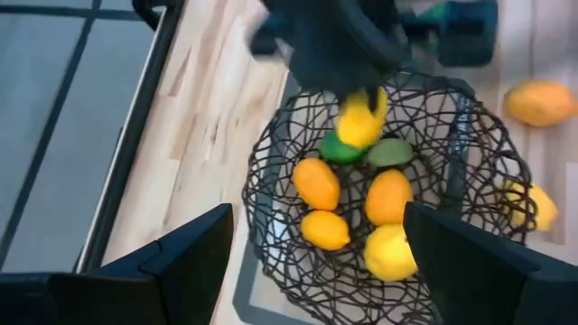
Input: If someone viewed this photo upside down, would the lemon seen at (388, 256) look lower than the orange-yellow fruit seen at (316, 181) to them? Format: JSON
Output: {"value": "no"}
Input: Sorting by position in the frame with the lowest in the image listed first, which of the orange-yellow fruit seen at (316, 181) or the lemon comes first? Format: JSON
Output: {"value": "the lemon"}
